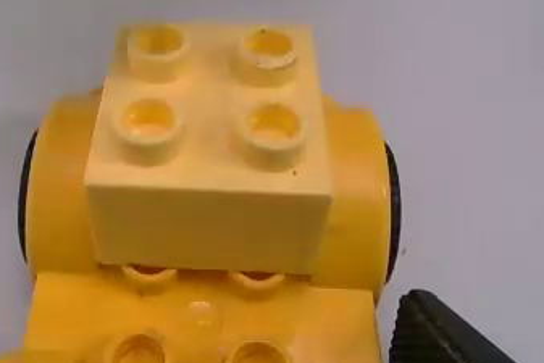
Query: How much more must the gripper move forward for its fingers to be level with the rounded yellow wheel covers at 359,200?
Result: 0.8 centimetres
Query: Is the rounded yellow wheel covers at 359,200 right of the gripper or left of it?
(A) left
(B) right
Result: B
